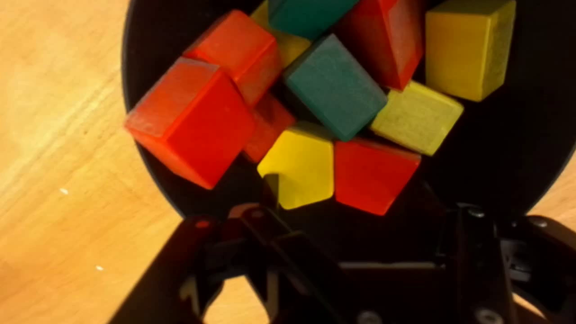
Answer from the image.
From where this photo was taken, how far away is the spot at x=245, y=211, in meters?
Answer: 0.122 meters
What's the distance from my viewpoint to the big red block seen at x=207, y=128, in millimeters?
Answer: 130 millimeters
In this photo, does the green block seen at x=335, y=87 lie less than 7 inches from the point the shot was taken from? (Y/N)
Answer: Y
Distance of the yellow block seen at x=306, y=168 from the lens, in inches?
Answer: 6.0 inches
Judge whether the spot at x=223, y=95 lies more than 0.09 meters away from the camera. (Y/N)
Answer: Y
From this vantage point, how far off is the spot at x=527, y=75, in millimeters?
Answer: 134 millimeters
